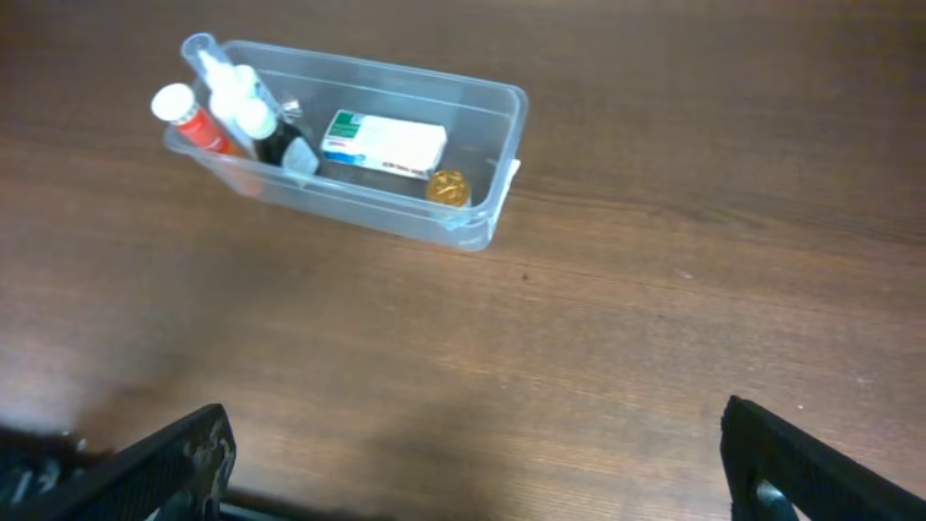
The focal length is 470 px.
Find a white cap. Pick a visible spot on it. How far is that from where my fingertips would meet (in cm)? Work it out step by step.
Where the fingertips would meet: pixel (457, 431), depth ≈ 9.5 cm
White cap: pixel (175, 99), depth ≈ 39.4 cm
Forward = object depth - fingertip depth = 39.4 - 9.5 = 29.9 cm
Right of the fingertips ≈ -23.9 cm
Down from the fingertips ≈ -17.0 cm
Straight-line distance = √(forward² + right² + down²) = √(29.9² + (-23.9)² + (-17.0)²) = 41.9 cm
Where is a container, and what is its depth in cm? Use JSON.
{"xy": [368, 197], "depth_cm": 39.9}
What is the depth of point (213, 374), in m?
0.445
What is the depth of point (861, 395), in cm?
37.9
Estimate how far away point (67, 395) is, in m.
0.454
